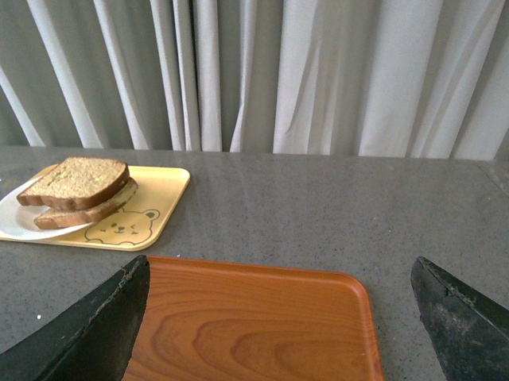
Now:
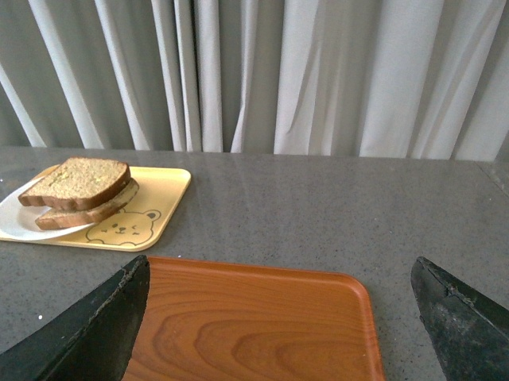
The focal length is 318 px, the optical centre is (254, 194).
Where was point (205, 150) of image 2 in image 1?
[204, 149]
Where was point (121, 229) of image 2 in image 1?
[120, 229]
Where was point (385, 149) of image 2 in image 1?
[384, 148]
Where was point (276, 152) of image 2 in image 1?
[275, 152]
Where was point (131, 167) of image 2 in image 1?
[130, 167]
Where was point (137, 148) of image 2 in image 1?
[136, 148]
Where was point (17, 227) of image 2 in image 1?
[16, 227]
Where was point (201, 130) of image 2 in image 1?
[200, 130]
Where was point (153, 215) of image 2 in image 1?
[152, 214]
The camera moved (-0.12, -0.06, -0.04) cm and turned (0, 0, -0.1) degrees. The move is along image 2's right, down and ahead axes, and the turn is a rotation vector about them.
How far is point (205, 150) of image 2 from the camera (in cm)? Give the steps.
In image 1: (204, 149)
Lens distortion: small
With the camera's turn undone = (204, 149) rotated by (0, 0, 0.1) degrees = (204, 149)
Disparity in x = 204 - 205 = -1 px, too small to triangulate
Depth by eye ≈ 71.7 cm
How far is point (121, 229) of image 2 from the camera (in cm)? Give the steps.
In image 1: (120, 229)
Lens distortion: small
With the camera's turn undone = (120, 229) rotated by (0, 0, 0.1) degrees = (120, 229)
Disparity in x = 120 - 121 = -1 px, too small to triangulate
Depth by eye ≈ 49.5 cm
